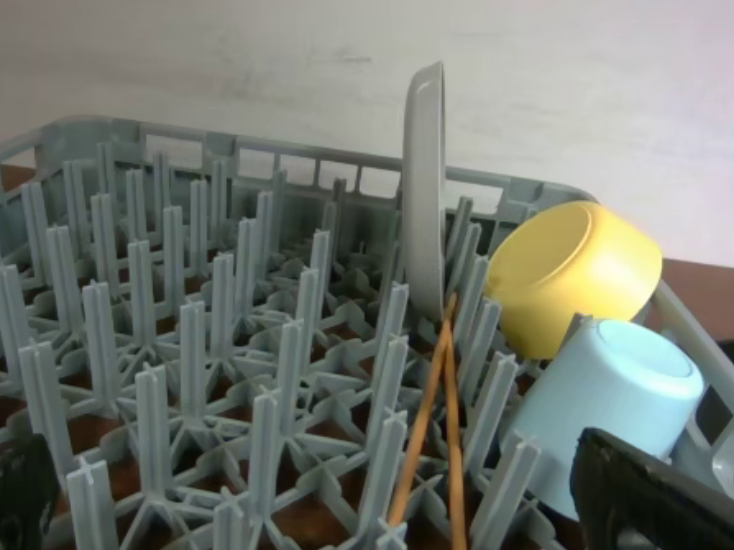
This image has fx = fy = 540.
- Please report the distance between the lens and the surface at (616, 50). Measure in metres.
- 0.542 m.
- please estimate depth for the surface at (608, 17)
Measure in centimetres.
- 52.8 cm.
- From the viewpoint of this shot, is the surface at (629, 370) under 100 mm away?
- No.
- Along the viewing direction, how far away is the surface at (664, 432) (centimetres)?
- 25.6 cm.
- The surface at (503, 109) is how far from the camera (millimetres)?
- 573 mm.
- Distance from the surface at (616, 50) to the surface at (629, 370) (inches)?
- 16.1 in.
